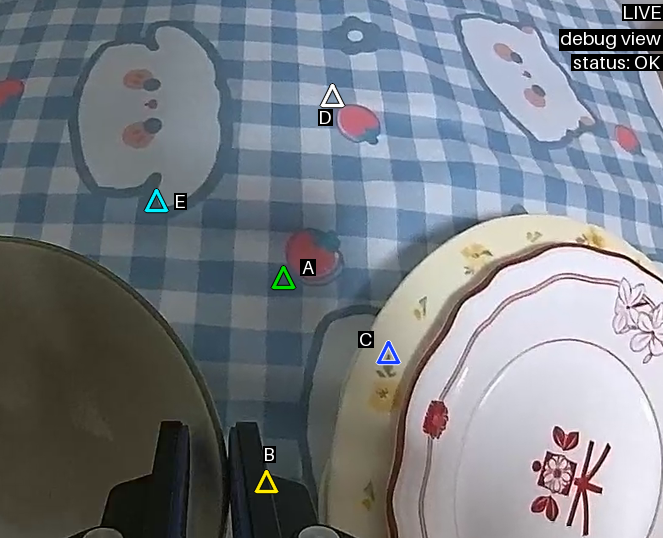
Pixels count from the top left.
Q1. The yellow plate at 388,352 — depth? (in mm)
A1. 174 millimeters

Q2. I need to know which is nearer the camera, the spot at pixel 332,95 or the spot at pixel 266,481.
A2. the spot at pixel 266,481

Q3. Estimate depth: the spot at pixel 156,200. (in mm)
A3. 223 millimeters

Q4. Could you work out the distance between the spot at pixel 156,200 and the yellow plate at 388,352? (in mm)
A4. 123 millimeters

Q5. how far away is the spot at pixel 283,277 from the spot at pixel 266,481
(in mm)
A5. 135 millimeters

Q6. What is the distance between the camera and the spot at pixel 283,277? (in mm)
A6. 221 millimeters

